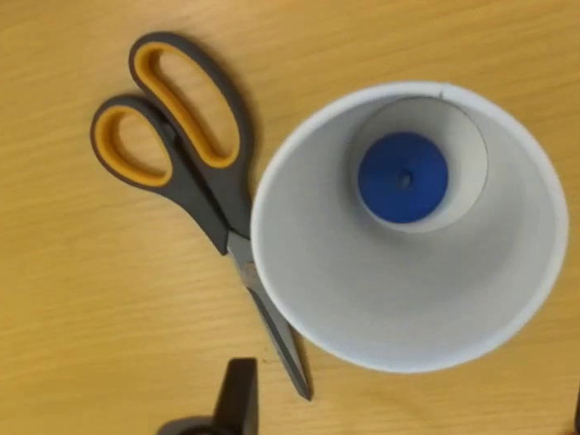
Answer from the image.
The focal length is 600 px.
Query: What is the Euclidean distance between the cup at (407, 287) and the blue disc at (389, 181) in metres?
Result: 0.065 m.
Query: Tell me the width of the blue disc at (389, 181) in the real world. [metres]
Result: 0.040 m.
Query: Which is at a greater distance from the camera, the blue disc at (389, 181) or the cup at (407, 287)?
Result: The blue disc.
